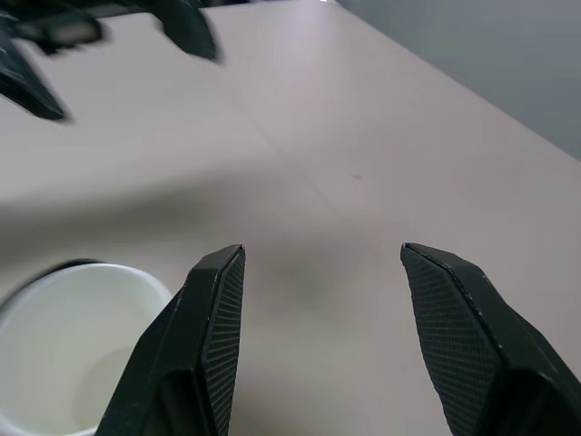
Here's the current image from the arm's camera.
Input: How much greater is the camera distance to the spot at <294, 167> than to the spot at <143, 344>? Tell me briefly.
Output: 0.35m, approximately.
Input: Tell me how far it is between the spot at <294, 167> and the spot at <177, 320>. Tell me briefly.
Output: approx 0.36m
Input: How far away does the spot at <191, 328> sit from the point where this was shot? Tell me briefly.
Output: Roughly 0.06m.
